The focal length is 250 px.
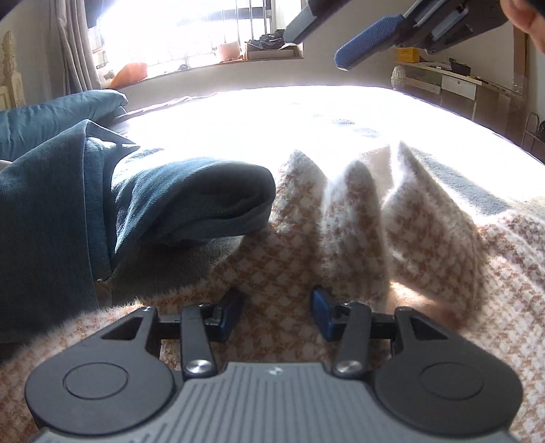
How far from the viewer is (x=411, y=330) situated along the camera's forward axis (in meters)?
0.075

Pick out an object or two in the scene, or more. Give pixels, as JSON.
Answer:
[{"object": "fuzzy tan-and-cream houndstooth knit jacket", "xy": [358, 239]}, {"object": "barred sunlit window", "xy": [190, 31]}]

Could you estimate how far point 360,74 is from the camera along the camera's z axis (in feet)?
5.188

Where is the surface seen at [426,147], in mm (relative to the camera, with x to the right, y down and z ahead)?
(246, -141, 349)

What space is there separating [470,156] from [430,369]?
0.437m

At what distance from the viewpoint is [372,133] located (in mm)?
387

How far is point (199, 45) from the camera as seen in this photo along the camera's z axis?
68.16 inches

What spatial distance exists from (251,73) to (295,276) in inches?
68.22

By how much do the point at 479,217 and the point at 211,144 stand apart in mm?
371

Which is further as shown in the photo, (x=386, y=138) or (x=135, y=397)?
(x=386, y=138)

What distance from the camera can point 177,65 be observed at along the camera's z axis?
1.752m

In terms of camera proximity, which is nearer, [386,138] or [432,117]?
[386,138]

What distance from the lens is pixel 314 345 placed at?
0.126m

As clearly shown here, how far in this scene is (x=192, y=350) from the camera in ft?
0.226

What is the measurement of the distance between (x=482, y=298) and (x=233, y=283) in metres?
0.164

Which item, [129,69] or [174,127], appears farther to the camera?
[129,69]

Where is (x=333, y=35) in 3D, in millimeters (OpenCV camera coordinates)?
(417, -1444, 1422)

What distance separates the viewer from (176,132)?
45.9 centimetres
